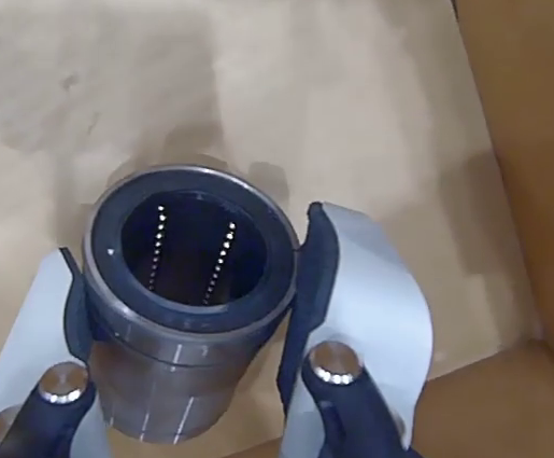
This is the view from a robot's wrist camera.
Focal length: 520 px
Q: Which of these two is further from the camera: the surface at (497, 286), the dark metal cylinder located at (183, 271)?
A: The surface at (497, 286) is further away.
Q: Tell me the distance from the camera to the surface at (318, 402). Answer in cm.
A: I'd estimate 8.5 cm.
Q: Depth estimate for the surface at (56, 77), please. Answer in cm.
A: I'd estimate 14.9 cm.
Q: The surface at (440, 432) and the surface at (136, 250): which of them is farther from the lens?
A: The surface at (440, 432).
Q: Quick check: how far is the surface at (318, 402) from the dark metal cylinder located at (183, 271)? Answer in cm.
A: Looks like 5.7 cm.
Q: Next: the surface at (80, 438) or the surface at (315, 171), which is closer to the camera?
A: The surface at (80, 438) is the nearer one.
Q: Say how far the surface at (497, 286) is from the surface at (80, 438). Answer in cm.
A: roughly 16.3 cm
